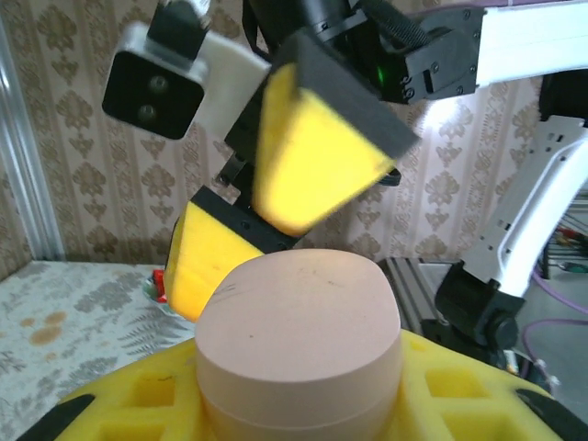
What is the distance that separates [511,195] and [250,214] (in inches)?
12.76

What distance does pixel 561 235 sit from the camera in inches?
33.74

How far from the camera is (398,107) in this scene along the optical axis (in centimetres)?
64.5

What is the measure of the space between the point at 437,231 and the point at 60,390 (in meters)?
0.684

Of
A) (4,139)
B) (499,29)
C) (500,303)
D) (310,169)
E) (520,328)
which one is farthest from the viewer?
(4,139)

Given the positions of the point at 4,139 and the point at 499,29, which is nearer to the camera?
the point at 499,29

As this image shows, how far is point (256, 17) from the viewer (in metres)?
0.218

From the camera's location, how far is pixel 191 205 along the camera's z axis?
187 mm

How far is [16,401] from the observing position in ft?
1.388

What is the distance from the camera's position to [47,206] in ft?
2.406

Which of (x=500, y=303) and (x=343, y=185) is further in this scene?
(x=500, y=303)

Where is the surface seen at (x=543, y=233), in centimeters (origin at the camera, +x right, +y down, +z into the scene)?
(26.2, 1.4, 37.7)

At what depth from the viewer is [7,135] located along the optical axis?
658 mm

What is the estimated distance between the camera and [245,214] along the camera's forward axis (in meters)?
0.207

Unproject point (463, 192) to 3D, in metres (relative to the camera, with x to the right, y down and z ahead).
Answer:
(0.330, -0.057, 0.706)

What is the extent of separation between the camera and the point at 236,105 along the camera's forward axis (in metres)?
0.182

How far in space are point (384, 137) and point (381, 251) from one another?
2.202 feet

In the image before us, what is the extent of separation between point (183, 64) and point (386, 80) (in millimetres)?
139

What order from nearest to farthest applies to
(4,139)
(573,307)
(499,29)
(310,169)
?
1. (310,169)
2. (499,29)
3. (573,307)
4. (4,139)

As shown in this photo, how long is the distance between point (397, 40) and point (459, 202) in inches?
22.01

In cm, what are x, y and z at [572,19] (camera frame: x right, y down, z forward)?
(22.7, -16.5, 29.2)

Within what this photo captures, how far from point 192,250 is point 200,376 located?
4.60 inches

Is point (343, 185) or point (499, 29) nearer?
point (343, 185)
